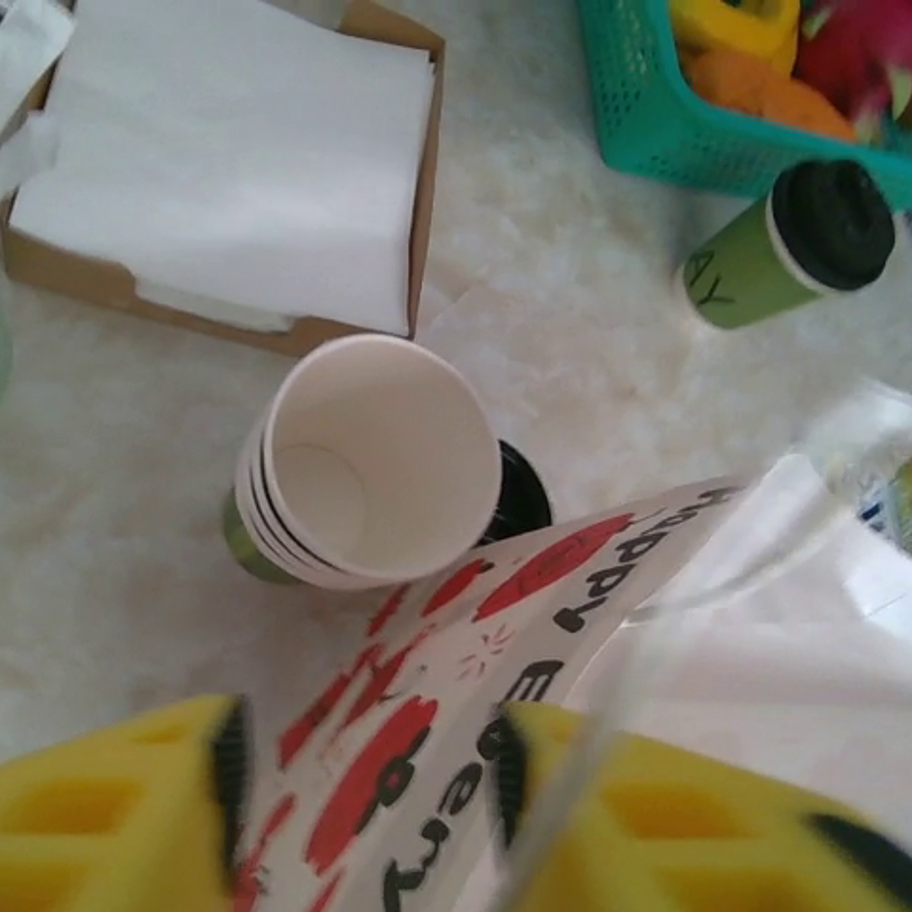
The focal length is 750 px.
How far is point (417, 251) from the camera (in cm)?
41.8
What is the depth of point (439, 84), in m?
0.45
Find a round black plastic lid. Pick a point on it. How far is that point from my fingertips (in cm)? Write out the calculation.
Where the fingertips would meet: at (371, 735), depth ≈ 9.4 cm
Round black plastic lid: at (836, 225), depth ≈ 44.4 cm
Ahead = object depth - fingertip depth = 44.4 - 9.4 = 35.0 cm
Right of the fingertips ≈ 28.2 cm
Down from the fingertips ≈ -17.7 cm
Straight-line distance = sqrt(ahead^2 + right^2 + down^2) = sqrt(35.0^2 + 28.2^2 + (-17.7)^2) = 48.3 cm
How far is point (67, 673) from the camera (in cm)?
35.0
